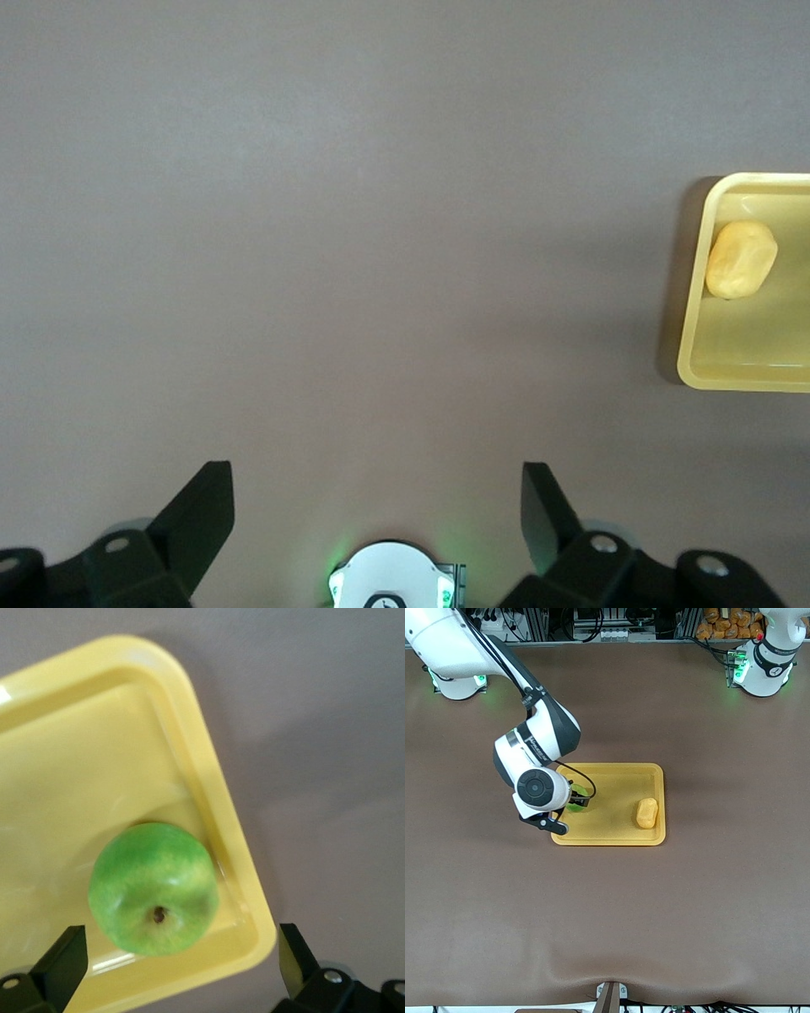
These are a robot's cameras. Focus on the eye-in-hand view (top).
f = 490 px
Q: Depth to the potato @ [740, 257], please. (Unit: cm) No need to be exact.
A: around 53 cm
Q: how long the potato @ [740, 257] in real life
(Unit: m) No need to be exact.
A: around 0.09 m
